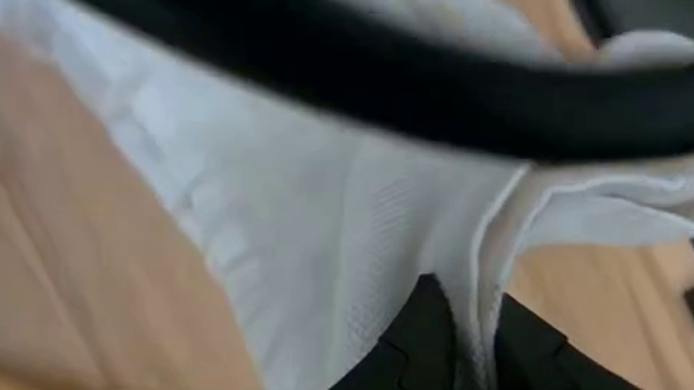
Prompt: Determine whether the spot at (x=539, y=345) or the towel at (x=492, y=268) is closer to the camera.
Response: I'd say the spot at (x=539, y=345).

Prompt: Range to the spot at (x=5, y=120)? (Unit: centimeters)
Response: The camera is 27.2 cm from the spot at (x=5, y=120).

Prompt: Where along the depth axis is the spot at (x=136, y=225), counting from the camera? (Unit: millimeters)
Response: Roughly 267 mm.

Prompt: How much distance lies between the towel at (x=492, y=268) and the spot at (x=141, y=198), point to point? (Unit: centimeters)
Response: About 22.0 cm, straight-line.

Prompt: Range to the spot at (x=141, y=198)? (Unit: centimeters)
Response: I'd say 26.7 cm.

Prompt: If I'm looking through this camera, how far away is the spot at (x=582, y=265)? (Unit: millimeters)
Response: That's 249 mm.

